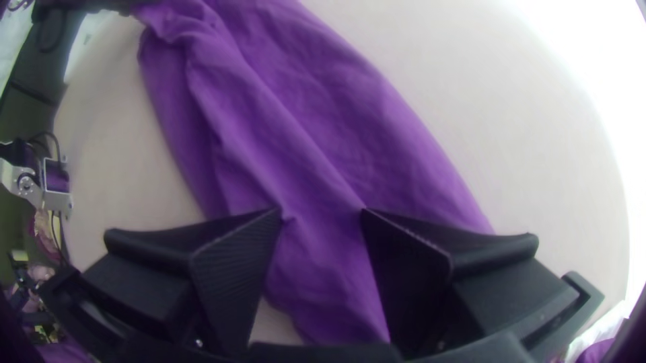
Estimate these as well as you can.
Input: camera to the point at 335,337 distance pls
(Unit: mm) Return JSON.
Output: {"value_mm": 107}
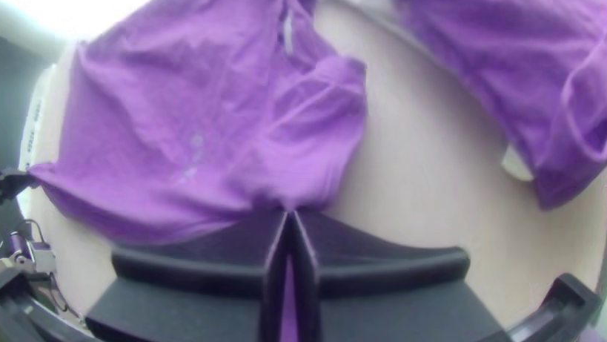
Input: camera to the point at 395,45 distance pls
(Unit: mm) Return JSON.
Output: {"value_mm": 195}
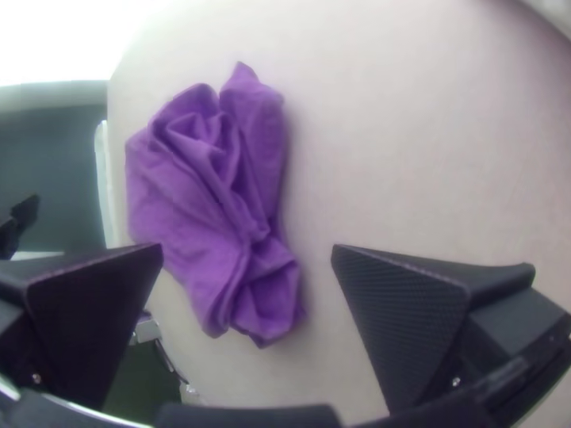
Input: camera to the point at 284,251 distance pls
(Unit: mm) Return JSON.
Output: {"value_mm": 170}
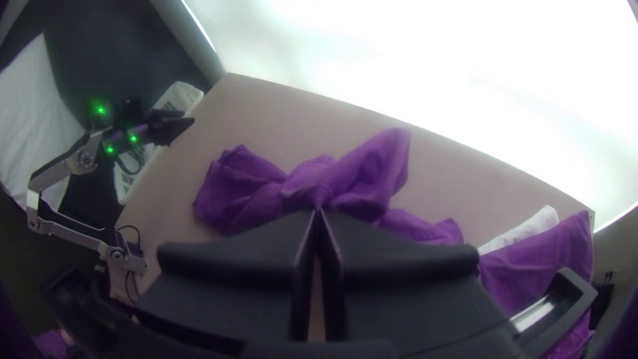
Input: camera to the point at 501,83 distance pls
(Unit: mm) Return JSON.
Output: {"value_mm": 338}
